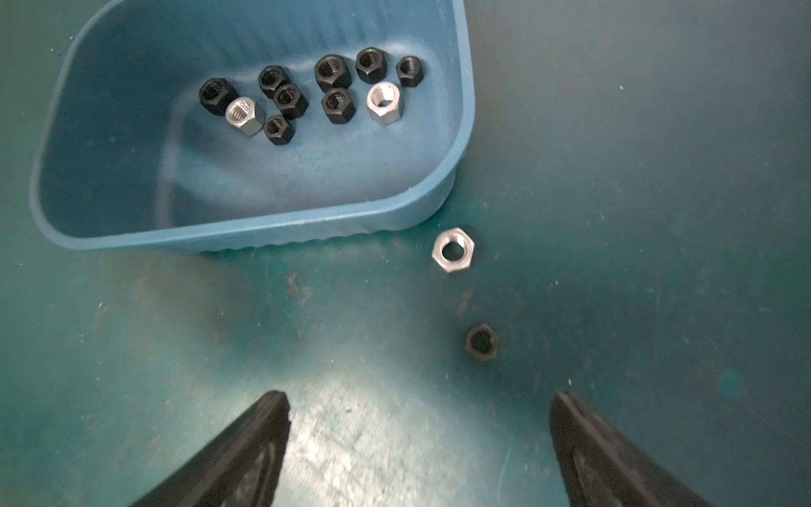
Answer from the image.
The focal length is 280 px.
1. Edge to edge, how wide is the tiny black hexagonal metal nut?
19 mm.
